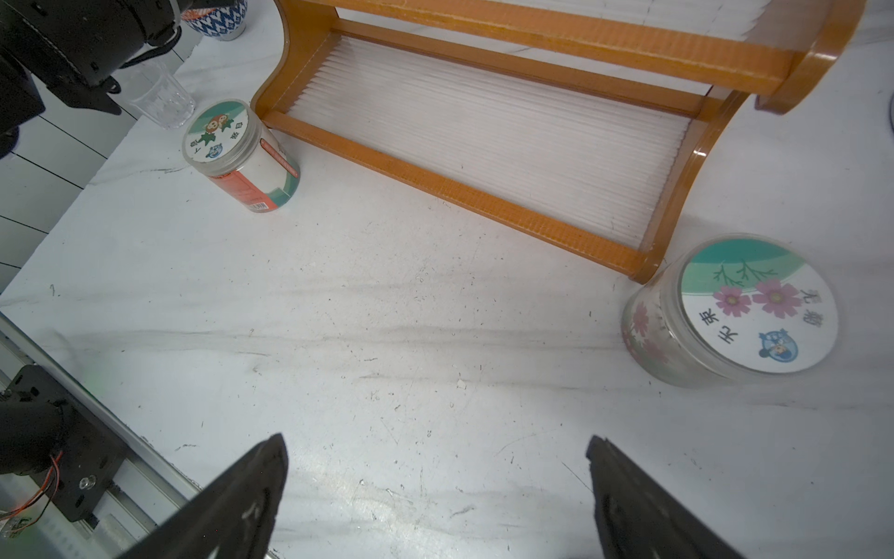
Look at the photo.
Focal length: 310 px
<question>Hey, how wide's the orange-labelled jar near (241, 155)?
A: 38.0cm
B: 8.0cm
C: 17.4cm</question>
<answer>B</answer>
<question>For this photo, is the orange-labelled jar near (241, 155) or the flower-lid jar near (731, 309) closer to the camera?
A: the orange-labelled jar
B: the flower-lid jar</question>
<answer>B</answer>
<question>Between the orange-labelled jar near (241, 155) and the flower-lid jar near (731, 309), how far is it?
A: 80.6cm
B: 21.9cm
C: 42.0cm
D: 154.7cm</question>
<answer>C</answer>
